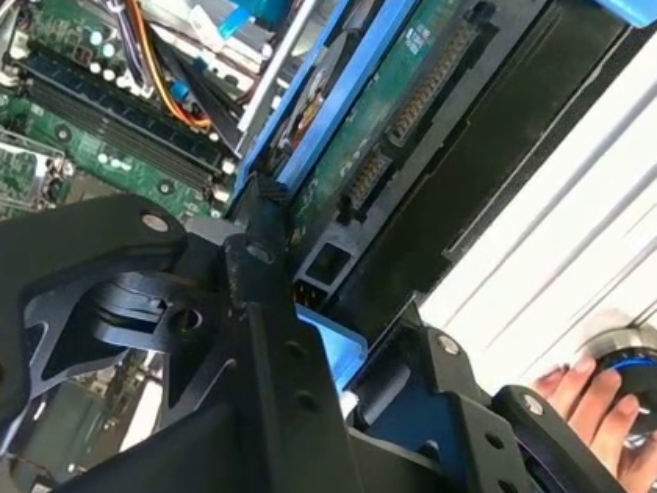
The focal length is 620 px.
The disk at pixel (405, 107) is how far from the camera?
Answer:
Estimated at 116 mm.
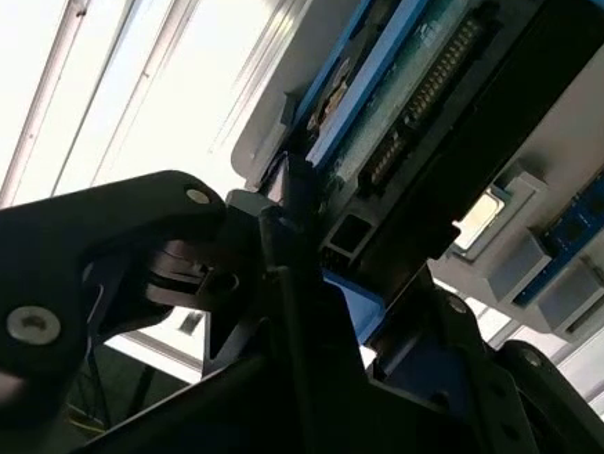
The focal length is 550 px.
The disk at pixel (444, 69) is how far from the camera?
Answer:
Estimated at 107 mm.
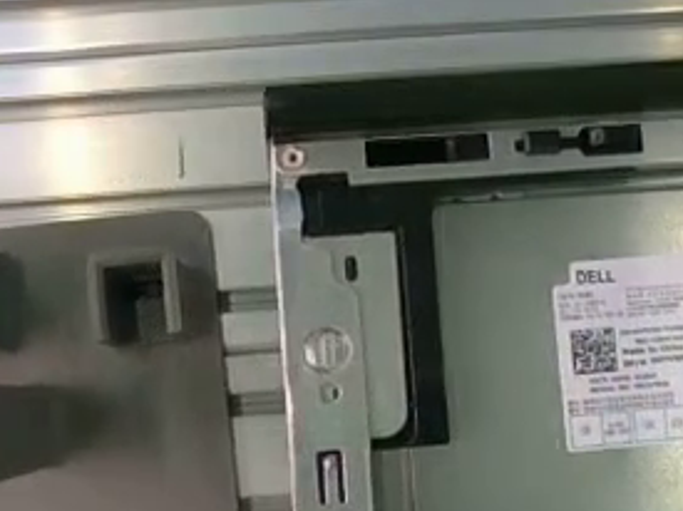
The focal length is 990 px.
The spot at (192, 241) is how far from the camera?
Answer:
Estimated at 374 mm.
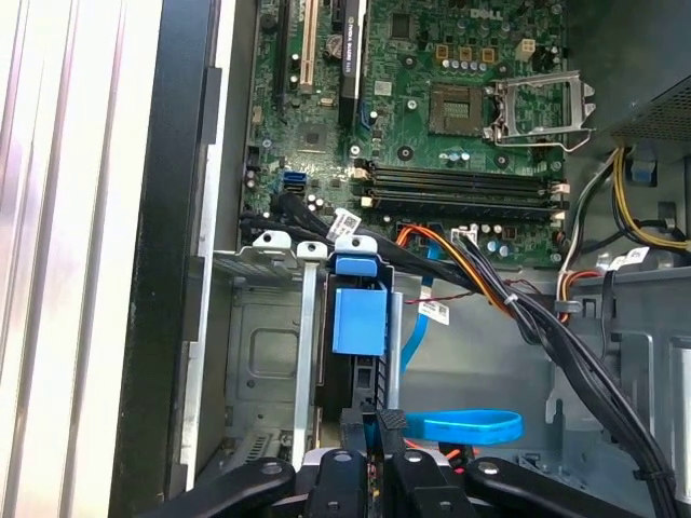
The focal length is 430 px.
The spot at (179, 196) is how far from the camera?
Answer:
Estimated at 158 mm.
